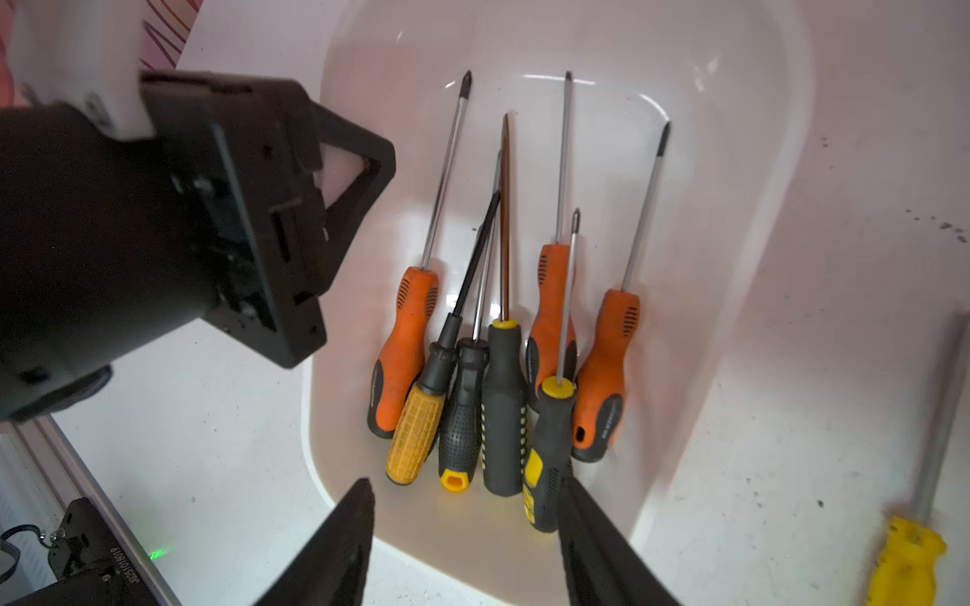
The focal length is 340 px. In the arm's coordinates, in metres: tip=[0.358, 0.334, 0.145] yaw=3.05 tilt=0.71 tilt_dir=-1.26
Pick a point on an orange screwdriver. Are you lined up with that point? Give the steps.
Orange screwdriver: at (399, 364)
Going straight down, the gripper lands at: (530, 435)
Offset right in the picture ~ -0.072 m
Offset up in the picture ~ 0.035 m
Picture right, in the arm's axes = (cos(yaw), sin(yaw)) = (cos(3.05), sin(3.05)) = (-0.996, 0.091)
Picture up, in the arm's axes = (-sin(yaw), cos(yaw)) = (-0.091, -0.996)
Move = offset right * picture right + offset up * picture up = -0.072 * (-0.996, 0.091) + 0.035 * (-0.091, -0.996) = (0.069, -0.041) m
Goal = tip + move = (0.358, 0.334) + (0.069, -0.041) = (0.427, 0.293) m
Distance to move = sqrt(0.069**2 + (-0.041)**2) = 0.080 m
Lined up (within 0.02 m)? 0.080 >= 0.02, so no
